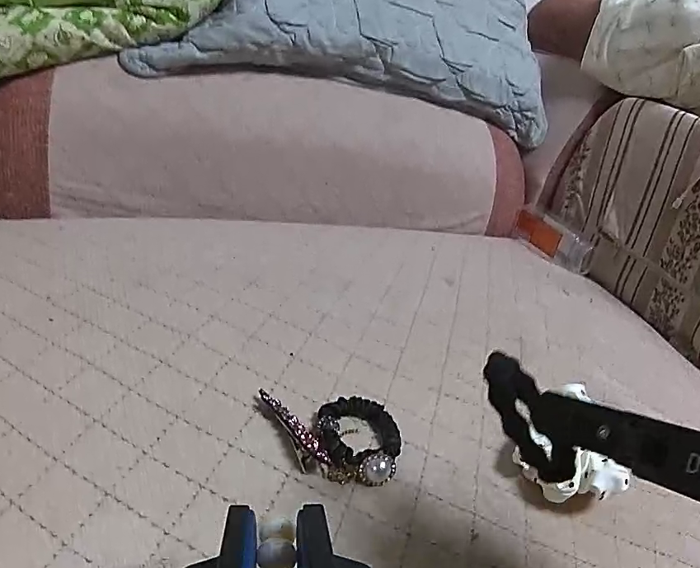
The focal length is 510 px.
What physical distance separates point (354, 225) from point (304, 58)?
0.768 feet

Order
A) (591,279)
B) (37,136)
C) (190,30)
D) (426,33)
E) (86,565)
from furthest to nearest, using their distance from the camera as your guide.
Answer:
(591,279)
(426,33)
(190,30)
(37,136)
(86,565)

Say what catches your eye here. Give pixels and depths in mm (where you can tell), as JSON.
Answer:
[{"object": "pink quilt", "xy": [117, 350], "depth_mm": 296}, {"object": "beaded clip", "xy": [286, 420], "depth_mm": 275}, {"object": "black pearl hair tie", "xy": [360, 437]}]

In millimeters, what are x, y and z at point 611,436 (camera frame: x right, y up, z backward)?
(94, -48, -157)

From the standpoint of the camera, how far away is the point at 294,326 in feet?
1.249

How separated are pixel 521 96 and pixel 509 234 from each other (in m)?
0.238

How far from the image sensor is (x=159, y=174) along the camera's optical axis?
1.782 ft

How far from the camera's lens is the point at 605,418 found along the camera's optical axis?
0.168 metres

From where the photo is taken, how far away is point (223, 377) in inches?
11.90

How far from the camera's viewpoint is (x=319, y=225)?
60.4cm

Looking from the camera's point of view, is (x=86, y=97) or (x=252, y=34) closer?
(x=86, y=97)

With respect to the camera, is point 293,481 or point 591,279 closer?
point 293,481

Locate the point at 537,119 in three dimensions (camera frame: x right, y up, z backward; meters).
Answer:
(0.327, 0.297, -0.811)

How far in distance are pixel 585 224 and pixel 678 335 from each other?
9.17 inches

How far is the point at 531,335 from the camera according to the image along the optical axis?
485mm

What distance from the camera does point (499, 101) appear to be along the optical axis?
2.503ft

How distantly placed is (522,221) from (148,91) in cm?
59.4

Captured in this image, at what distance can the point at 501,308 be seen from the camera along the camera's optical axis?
523 mm
